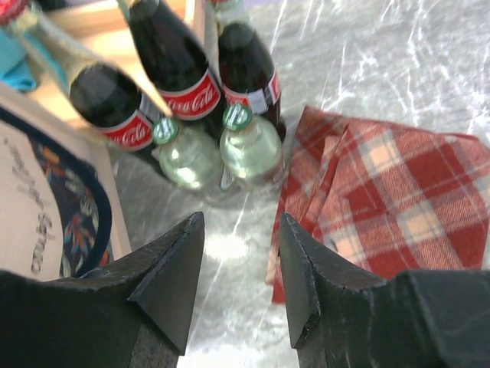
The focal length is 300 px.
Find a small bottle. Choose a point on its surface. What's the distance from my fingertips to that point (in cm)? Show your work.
Where the fingertips would meet: at (240, 220), depth ≈ 14.9 cm
Small bottle: at (250, 147), depth ≈ 28.9 cm
Forward = object depth - fingertip depth = 28.9 - 14.9 = 14.0 cm
Right of the fingertips ≈ 0.5 cm
Down from the fingertips ≈ -5.2 cm
Distance = √(forward² + right² + down²) = √(14.0² + 0.5² + (-5.2)²) = 14.9 cm
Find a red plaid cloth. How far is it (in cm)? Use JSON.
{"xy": [393, 195], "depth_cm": 34.9}
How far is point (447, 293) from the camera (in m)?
0.03
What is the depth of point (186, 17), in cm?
46.6
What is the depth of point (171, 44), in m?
0.24
